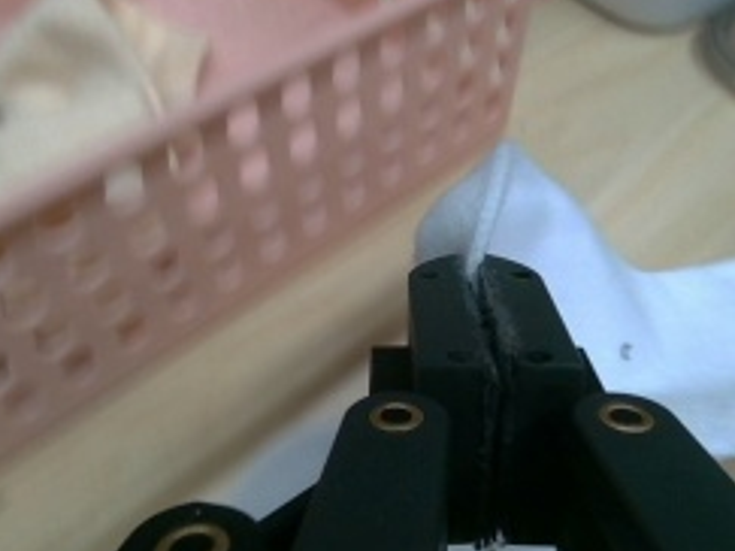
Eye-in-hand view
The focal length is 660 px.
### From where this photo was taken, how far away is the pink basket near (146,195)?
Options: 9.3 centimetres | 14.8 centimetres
14.8 centimetres

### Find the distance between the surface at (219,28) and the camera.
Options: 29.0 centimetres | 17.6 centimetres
29.0 centimetres

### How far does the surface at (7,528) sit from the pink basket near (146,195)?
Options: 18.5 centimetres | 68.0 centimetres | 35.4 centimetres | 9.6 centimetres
9.6 centimetres

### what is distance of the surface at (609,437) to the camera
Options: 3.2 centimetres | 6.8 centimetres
6.8 centimetres

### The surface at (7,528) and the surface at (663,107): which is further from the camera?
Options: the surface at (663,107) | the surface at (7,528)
the surface at (663,107)

